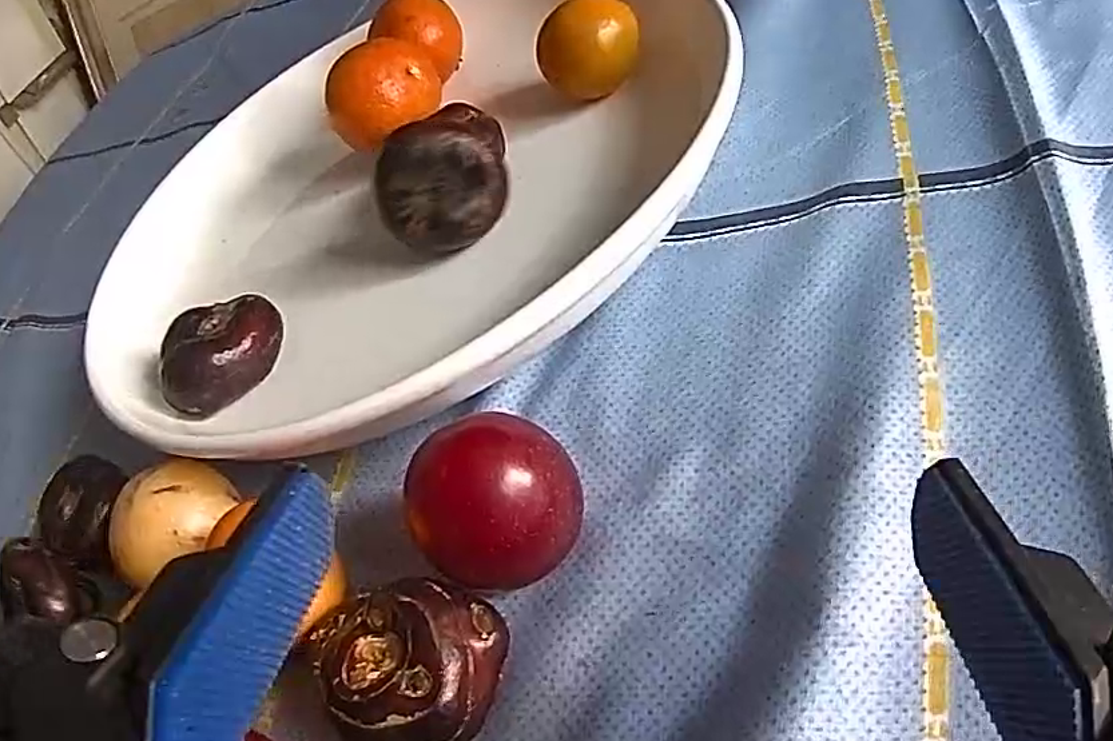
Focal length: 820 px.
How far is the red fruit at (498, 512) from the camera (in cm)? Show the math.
Real size ≈ 3.8 cm
Opposite edges: (456, 421), (532, 584)
Apparent size = √((532 − 456)² + (584 − 421)²) = 180 px
Depth = focal length × real size ÷ apparent size = 820 × 3.8 ÷ 180 = 17.3 cm
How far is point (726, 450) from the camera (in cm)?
18.5
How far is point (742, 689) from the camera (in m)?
0.141
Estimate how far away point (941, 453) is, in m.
0.164
